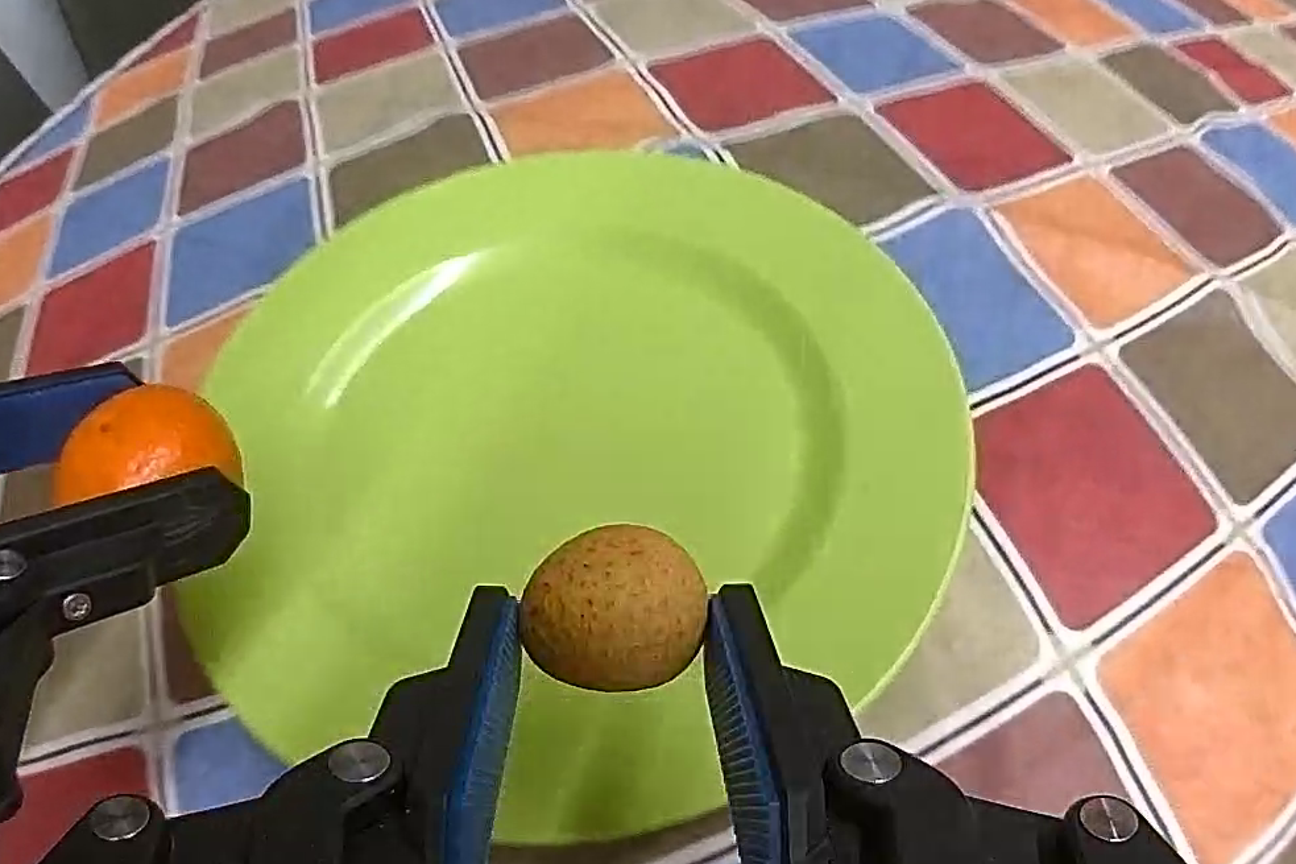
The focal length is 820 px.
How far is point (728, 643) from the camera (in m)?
0.10
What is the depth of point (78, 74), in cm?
82.8
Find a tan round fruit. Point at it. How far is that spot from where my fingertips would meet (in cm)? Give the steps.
Where the fingertips would meet: pixel (619, 613), depth ~ 12.9 cm
Tan round fruit: pixel (611, 614), depth ~ 10.5 cm
Ahead = object depth - fingertip depth = 10.5 - 12.9 = -2.4 cm
Right of the fingertips ~ -0.1 cm
Down from the fingertips ~ -0.7 cm
Distance = sqrt(ahead**2 + right**2 + down**2) = sqrt((-2.4)**2 + (-0.1)**2 + (-0.7)**2) = 2.5 cm
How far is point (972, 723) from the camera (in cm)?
16.5
